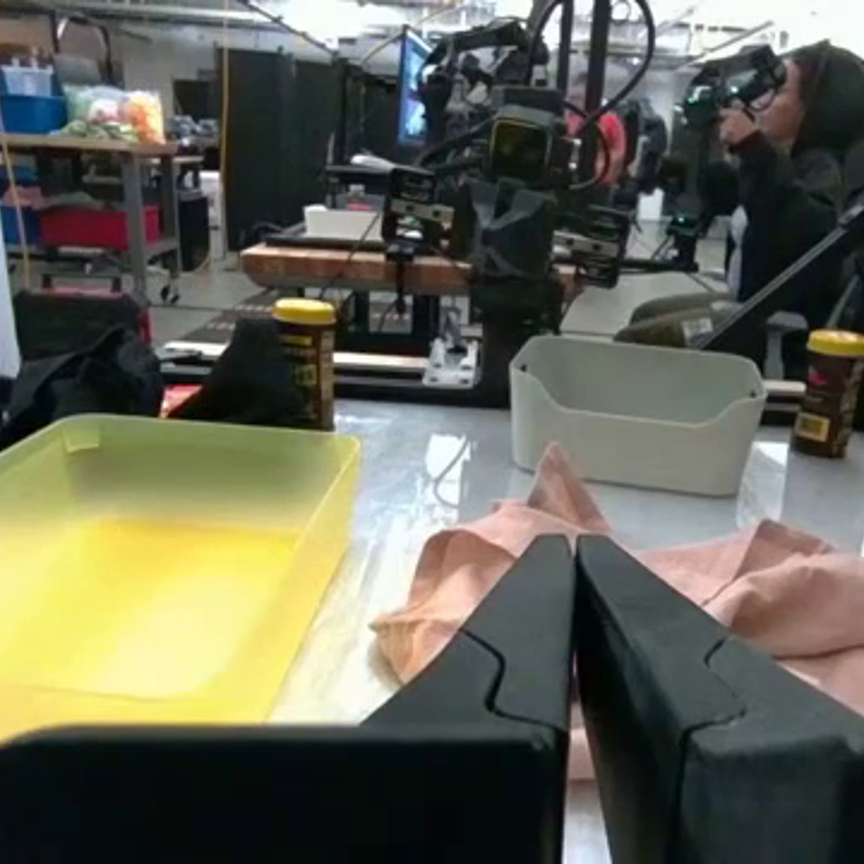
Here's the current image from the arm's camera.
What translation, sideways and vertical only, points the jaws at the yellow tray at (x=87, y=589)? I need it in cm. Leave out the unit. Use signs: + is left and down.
[24.1, 16.6]
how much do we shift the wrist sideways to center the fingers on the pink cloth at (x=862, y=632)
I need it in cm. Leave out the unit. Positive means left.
-17.8
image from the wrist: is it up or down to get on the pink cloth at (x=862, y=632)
down
